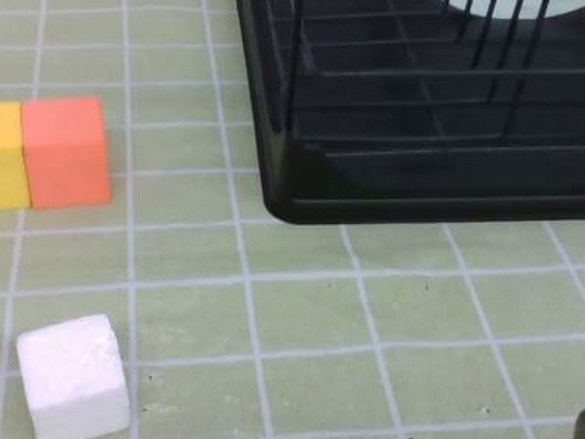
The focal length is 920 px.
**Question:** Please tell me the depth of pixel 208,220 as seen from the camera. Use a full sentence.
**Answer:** The distance from the camera to pixel 208,220 is 17.8 in.

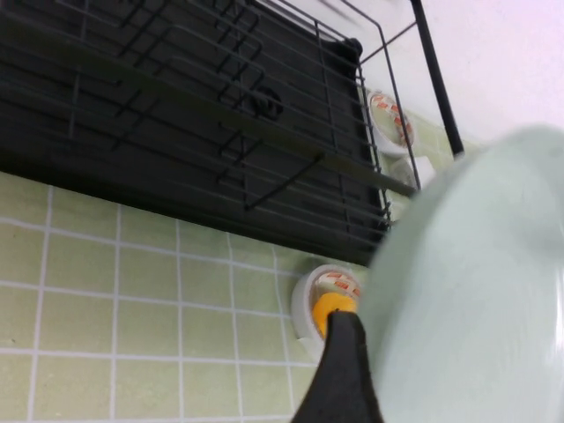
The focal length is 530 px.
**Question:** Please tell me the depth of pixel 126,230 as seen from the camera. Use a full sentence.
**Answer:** The distance from the camera to pixel 126,230 is 16.5 in.

